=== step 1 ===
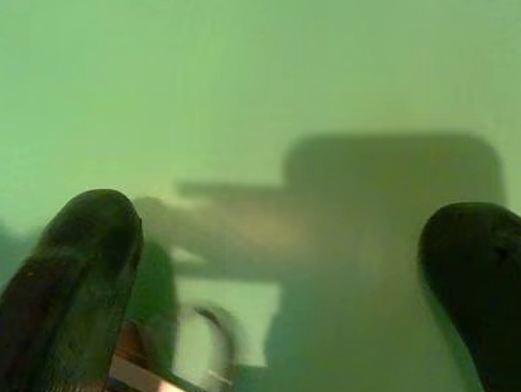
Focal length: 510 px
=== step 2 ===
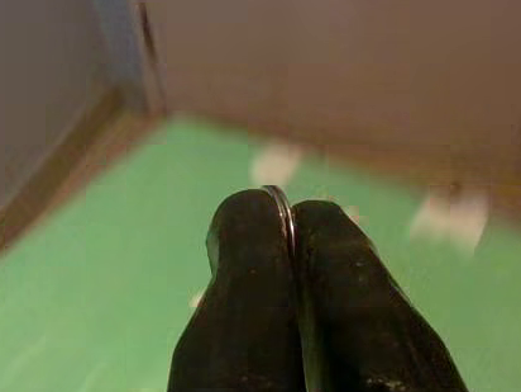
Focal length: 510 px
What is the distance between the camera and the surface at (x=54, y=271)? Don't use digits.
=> Thirty-two centimetres.
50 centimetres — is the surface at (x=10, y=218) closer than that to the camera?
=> No.
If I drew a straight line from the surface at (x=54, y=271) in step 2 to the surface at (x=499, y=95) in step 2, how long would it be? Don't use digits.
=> Eighty-five centimetres.
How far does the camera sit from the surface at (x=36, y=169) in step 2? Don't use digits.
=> Ninety-eight centimetres.
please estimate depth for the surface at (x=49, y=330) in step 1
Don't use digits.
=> Six centimetres.
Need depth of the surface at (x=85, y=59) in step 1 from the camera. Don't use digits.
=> Thirteen centimetres.
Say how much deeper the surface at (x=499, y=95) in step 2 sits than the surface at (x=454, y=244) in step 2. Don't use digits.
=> Sixty-one centimetres.
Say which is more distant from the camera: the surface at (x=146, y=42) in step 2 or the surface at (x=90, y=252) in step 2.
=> The surface at (x=146, y=42) in step 2.
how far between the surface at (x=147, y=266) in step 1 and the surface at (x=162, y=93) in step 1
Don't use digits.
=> Four centimetres.
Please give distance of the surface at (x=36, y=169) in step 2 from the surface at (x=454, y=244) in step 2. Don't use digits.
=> Eighty-seven centimetres.
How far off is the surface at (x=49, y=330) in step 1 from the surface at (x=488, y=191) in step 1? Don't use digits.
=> Nine centimetres.
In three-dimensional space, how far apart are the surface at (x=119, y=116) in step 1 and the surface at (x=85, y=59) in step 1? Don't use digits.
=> Two centimetres.
